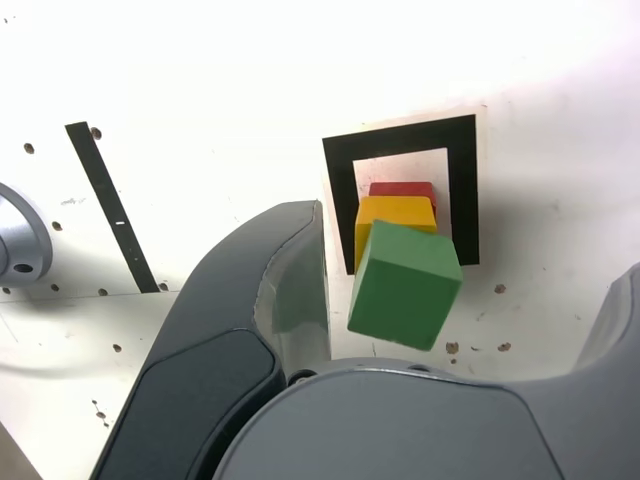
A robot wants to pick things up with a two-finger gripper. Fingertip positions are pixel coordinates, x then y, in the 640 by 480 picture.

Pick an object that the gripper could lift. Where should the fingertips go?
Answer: [[336, 267], [468, 277]]

